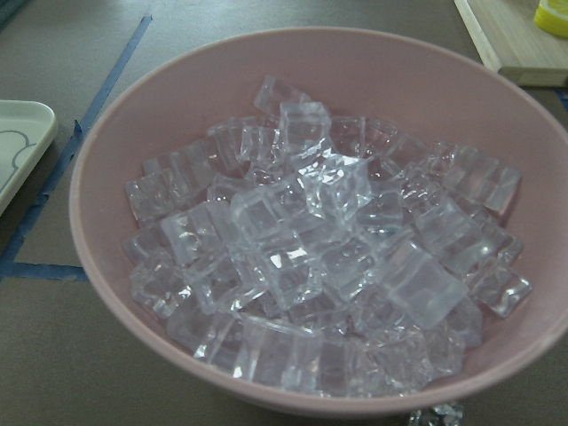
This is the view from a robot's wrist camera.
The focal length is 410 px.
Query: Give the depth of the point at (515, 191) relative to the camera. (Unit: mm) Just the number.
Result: 185
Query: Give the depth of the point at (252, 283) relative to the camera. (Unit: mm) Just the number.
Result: 170
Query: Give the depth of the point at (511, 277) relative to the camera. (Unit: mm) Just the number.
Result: 163
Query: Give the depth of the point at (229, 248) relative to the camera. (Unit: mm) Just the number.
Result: 177
